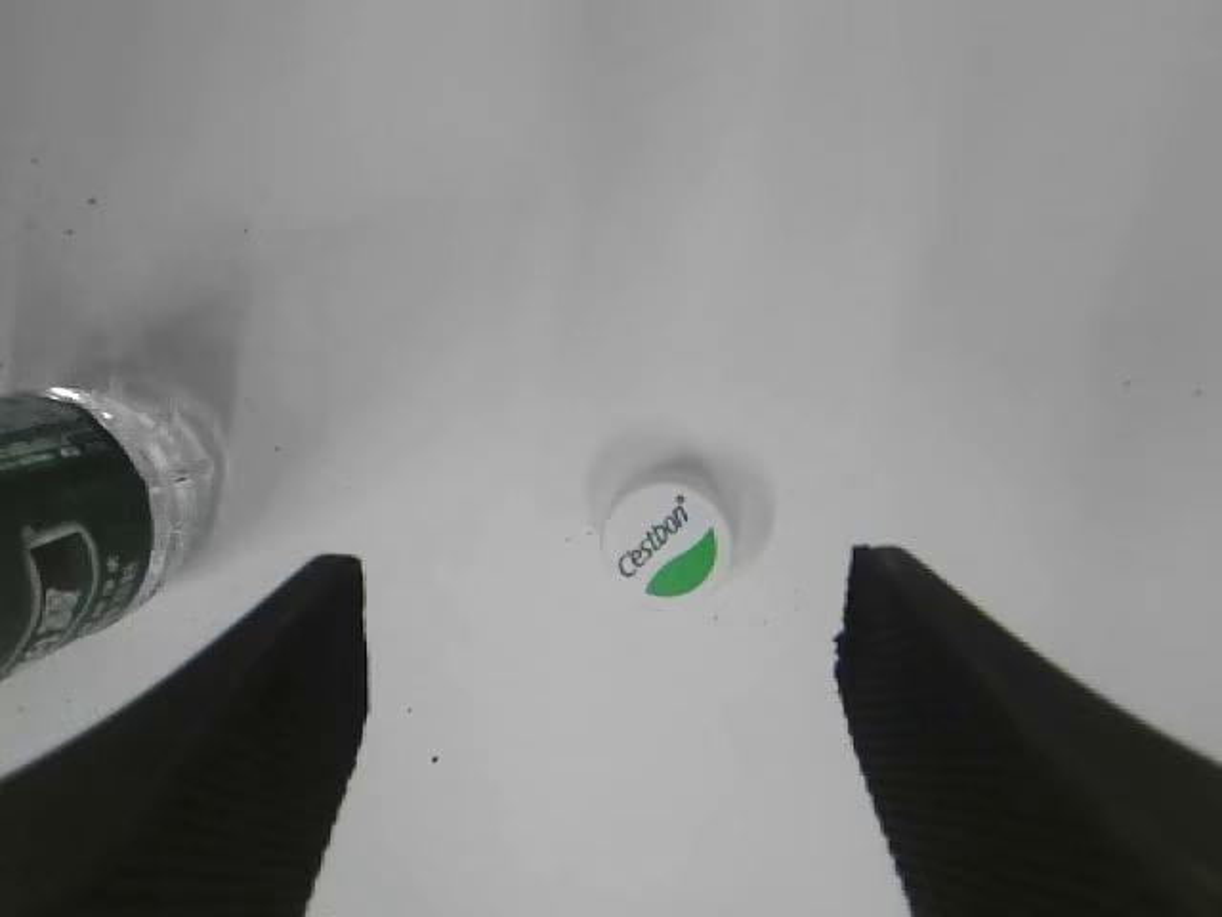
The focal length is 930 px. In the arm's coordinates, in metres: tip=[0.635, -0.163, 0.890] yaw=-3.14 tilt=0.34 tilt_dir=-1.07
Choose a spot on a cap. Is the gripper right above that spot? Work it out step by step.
Cap: pixel (667, 541)
Where the gripper would land: (664, 486)
Error right in the image ≈ 0.001 m
Error up in the image ≈ -0.012 m
Image right, in the arm's axes = (cos(yaw), sin(yaw)) = (cos(-3.14), sin(-3.14)) = (-1.000, -0.002)
Image up, in the arm's axes = (-sin(yaw), cos(yaw)) = (0.002, -1.000)
Move = error right × image right + error up × image up = 0.001 × (-1.000, -0.002) + (-0.012) × (0.002, -1.000) = (-0.001, 0.012) m
Goal = tip + move = (0.635, -0.163) + (-0.001, 0.012) = (0.634, -0.151) m
Length of the move = √((-0.001)² + 0.012²) = 0.012 m
Lined up (within 0.02 m)? 0.012 < 0.02, so yes
